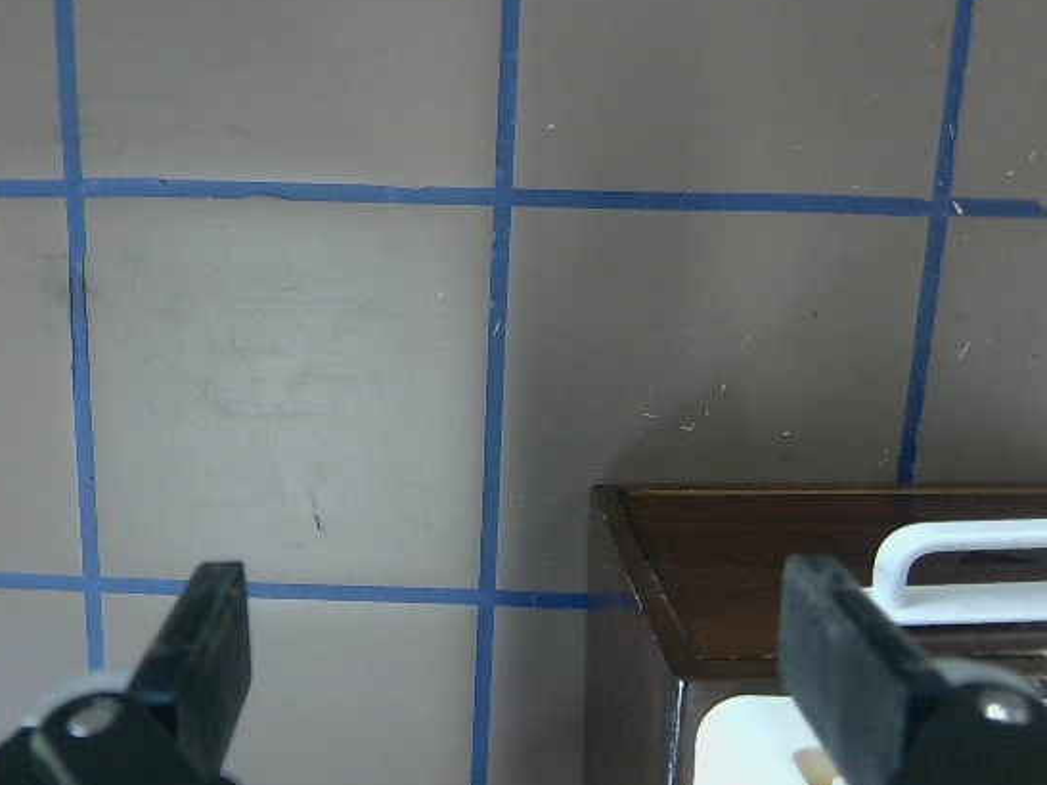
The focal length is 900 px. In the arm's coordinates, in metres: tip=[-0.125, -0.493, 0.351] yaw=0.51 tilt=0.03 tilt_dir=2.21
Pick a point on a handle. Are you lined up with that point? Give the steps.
Handle: pixel (942, 604)
Where the gripper would land: (487, 314)
Gap right in the picture: about 0.179 m
Gap up in the picture: about -0.096 m
Picture right, in the arm's axes = (cos(yaw), sin(yaw)) = (cos(0.51), sin(0.51)) = (0.873, 0.488)
Picture up, in the arm's axes = (-sin(yaw), cos(yaw)) = (-0.488, 0.873)
Move = gap right * picture right + gap up * picture up = 0.179 * (0.873, 0.488) + (-0.096) * (-0.488, 0.873) = (0.203, 0.004) m
Target = tip + move = (-0.125, -0.493) + (0.203, 0.004) = (0.078, -0.489) m
Distance to move = sqrt(0.203^2 + 0.004^2) = 0.203 m
Lined up (within 0.02 m)? 0.203 >= 0.02, so no
